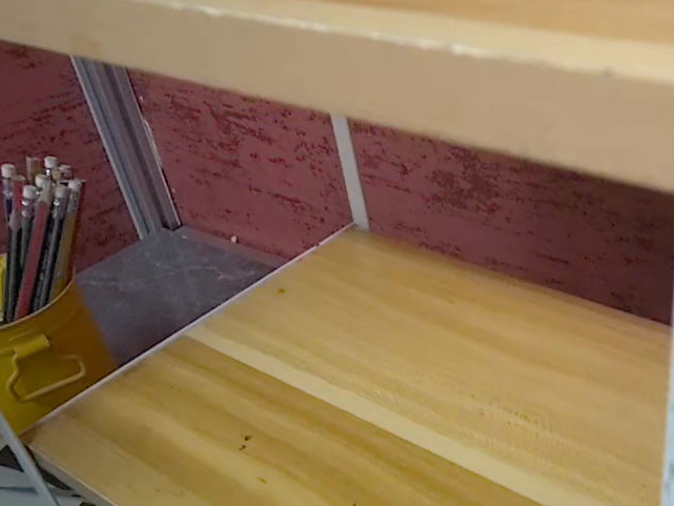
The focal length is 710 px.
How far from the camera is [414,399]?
11.87 inches

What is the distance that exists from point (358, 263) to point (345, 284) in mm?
21

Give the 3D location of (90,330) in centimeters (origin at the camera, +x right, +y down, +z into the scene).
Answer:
(-16.1, 5.5, 56.1)

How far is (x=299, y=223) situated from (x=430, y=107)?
681mm

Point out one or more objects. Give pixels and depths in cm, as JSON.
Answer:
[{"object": "stapler", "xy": [5, 489], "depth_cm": 53.0}, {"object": "yellow pencil cup", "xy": [32, 359], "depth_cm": 52.7}]

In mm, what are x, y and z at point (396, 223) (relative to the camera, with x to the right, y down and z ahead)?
(58, -24, 669)

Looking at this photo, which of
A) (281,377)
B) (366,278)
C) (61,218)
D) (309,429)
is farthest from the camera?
(61,218)

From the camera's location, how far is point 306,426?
11.86 inches

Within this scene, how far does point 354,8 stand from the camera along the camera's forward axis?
4.18 inches

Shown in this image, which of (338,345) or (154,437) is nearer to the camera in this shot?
(154,437)

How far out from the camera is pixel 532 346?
313mm

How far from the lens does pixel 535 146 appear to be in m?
0.082

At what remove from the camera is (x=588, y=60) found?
2.98 inches

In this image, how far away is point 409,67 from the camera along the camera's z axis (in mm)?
92

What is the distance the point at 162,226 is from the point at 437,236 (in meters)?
0.397

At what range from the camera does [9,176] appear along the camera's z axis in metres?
0.527

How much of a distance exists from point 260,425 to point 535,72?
0.251 metres

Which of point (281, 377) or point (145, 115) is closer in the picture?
point (281, 377)
